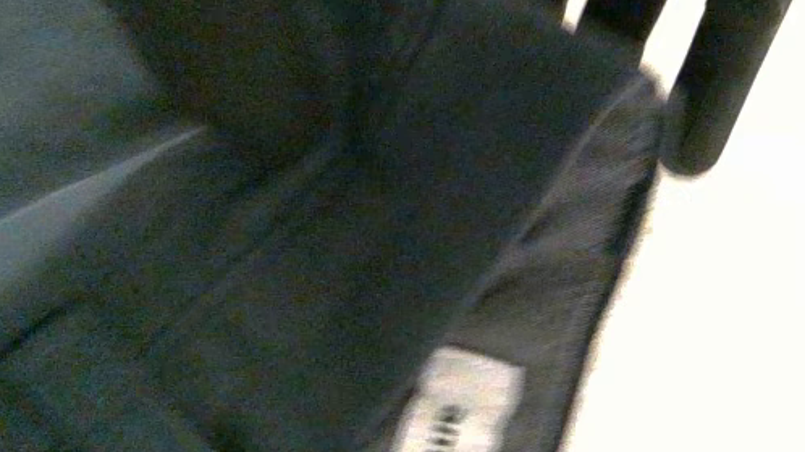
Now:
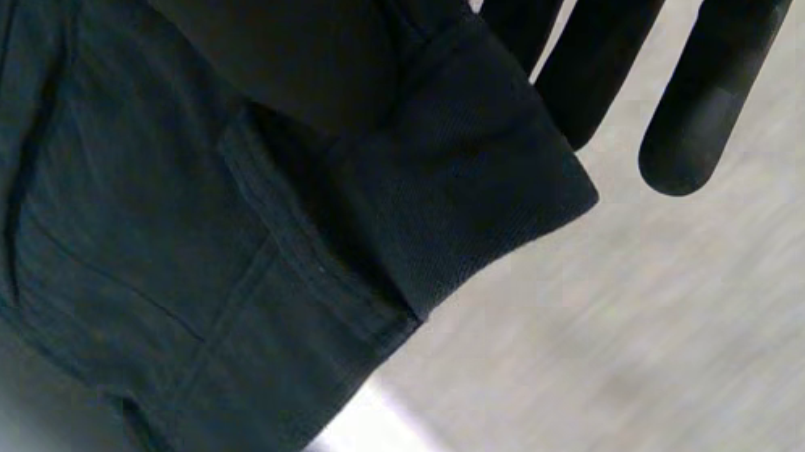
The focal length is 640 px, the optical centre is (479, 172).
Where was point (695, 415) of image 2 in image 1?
out of view
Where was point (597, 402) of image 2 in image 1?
out of view
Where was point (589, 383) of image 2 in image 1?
out of view
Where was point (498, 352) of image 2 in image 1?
out of view
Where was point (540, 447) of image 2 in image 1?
out of view
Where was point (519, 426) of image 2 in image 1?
out of view
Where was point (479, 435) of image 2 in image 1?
out of view
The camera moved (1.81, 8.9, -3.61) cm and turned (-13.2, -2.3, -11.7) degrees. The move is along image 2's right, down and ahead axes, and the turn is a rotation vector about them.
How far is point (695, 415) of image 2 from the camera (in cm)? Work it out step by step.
In image 1: out of view, so can't triangulate
Depth by eye ≈ 52.4 cm
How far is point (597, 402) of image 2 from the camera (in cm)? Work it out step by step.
In image 1: out of view, so can't triangulate
Depth by eye ≈ 53.7 cm
